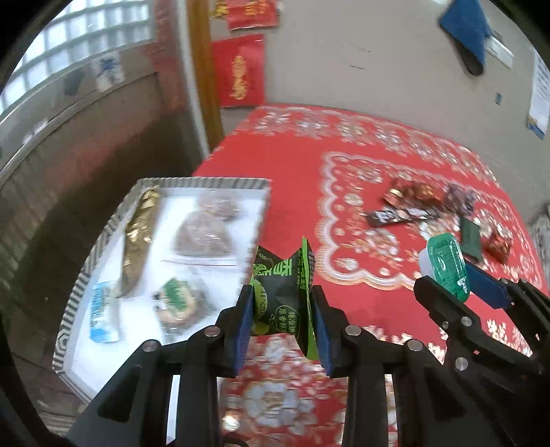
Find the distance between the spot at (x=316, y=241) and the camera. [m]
About 0.253 meters from the camera.

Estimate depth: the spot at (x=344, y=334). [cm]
That's 7.4 centimeters.

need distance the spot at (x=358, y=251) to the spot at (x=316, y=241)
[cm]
5.4 centimeters or so.

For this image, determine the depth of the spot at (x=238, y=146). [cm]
About 40.1 centimeters.

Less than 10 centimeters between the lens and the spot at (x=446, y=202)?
no

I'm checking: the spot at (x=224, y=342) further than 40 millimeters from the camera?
yes

